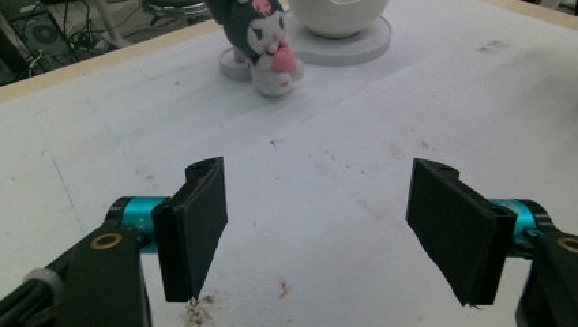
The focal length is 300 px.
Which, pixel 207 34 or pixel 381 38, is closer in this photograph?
pixel 381 38

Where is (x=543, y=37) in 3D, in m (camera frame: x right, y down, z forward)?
(0.370, -0.181, 0.424)

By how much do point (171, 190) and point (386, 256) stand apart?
0.582 feet

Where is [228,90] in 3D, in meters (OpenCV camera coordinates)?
(-0.068, -0.083, 0.340)

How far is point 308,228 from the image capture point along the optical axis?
223 mm

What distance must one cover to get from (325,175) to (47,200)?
0.232 metres

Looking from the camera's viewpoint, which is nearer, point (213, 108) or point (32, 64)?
point (213, 108)

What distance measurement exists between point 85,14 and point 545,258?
225.9 cm

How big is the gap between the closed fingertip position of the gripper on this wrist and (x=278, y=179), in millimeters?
143

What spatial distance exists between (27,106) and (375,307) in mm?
400

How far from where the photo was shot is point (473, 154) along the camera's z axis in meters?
0.273

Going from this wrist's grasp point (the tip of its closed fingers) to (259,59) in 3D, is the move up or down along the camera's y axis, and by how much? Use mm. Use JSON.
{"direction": "up", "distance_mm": 112}

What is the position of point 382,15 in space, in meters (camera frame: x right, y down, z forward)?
(0.154, -0.239, 0.476)

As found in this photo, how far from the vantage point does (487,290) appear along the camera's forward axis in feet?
0.237

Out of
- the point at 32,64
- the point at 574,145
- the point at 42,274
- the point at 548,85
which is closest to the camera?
the point at 42,274

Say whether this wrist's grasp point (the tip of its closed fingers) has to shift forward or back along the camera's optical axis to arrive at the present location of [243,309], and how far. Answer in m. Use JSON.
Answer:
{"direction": "forward", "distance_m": 0.072}

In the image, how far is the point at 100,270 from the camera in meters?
0.056

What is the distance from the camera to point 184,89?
0.342m

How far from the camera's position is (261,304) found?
0.187m

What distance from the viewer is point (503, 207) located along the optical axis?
0.242ft

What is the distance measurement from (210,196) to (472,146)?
0.910 ft

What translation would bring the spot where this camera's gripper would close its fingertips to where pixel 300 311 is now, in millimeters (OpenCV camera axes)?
(-3, 87, 72)

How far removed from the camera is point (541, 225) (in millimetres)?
74

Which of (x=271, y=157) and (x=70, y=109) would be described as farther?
(x=70, y=109)

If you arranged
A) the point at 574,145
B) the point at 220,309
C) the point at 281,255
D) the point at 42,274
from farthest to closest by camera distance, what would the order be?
the point at 574,145 > the point at 281,255 > the point at 220,309 > the point at 42,274

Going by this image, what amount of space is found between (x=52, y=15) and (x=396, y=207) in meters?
1.659

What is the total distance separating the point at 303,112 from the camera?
0.313 metres
